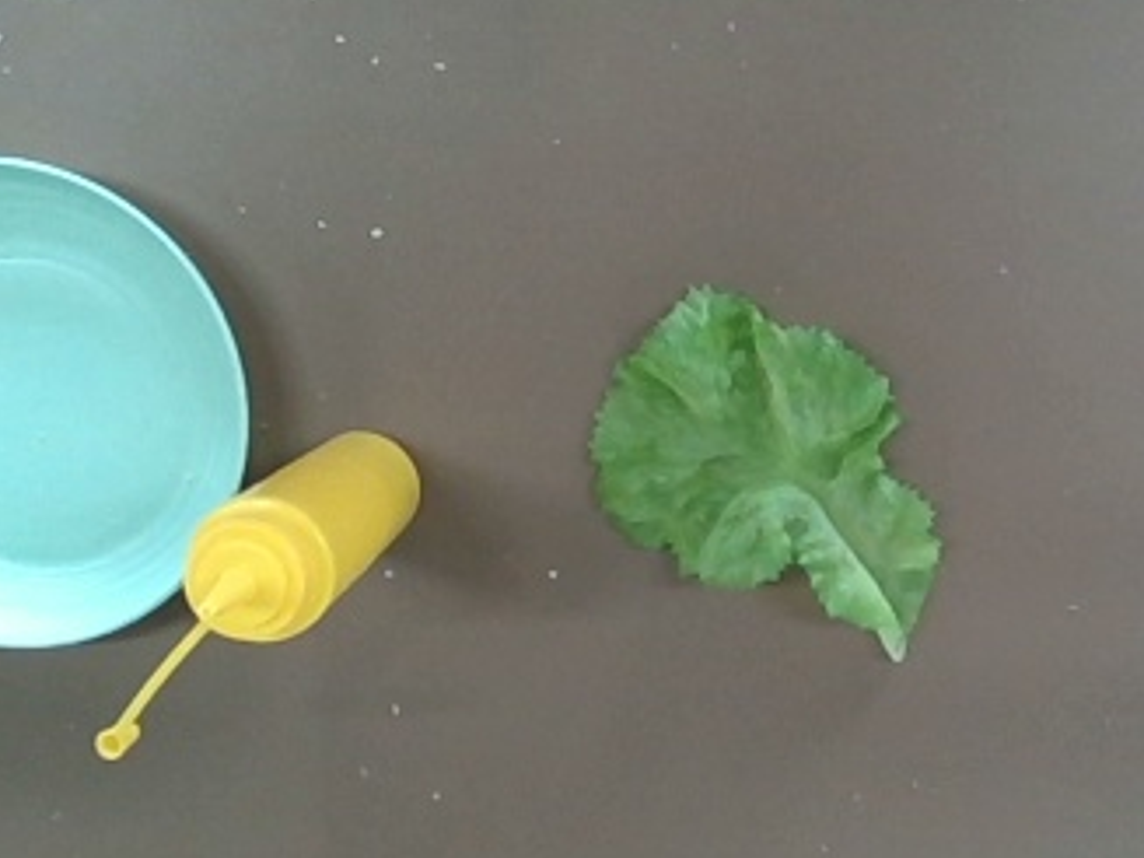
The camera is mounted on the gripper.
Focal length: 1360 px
Q1. Facing the camera, which way do I nudge the lettuce leaf so it gets nearer the bottle near 285,548, my left or right?
A1. right

Q2. Someone facing the camera is told to glance toward the bottle near 285,548. With 12 o'clock straight ahead, should they glance nearer 3 o'clock or 9 o'clock?
A2. 3 o'clock

